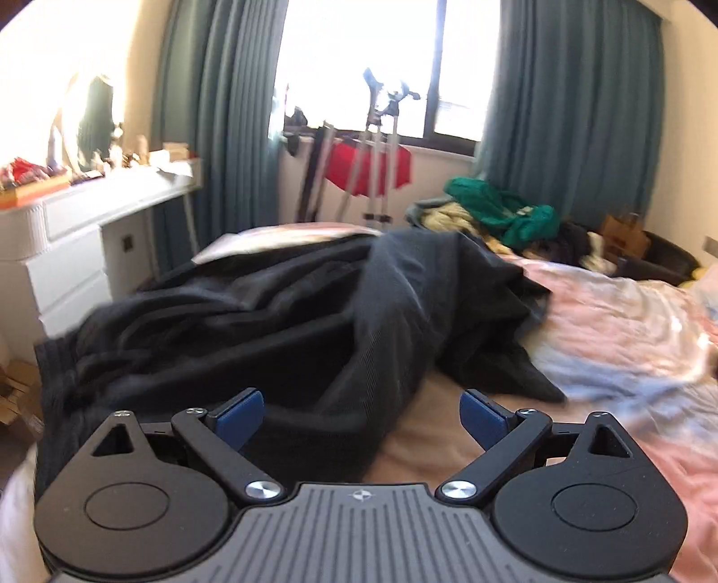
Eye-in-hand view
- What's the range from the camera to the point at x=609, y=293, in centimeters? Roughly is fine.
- 63 cm or so.
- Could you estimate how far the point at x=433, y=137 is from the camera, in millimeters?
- It's roughly 1694 mm from the lens.
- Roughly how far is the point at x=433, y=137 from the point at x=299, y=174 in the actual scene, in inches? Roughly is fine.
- I'd say 31 in.
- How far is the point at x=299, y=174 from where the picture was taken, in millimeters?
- Roughly 1716 mm from the viewpoint.
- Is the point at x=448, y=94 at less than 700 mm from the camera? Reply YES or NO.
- NO.
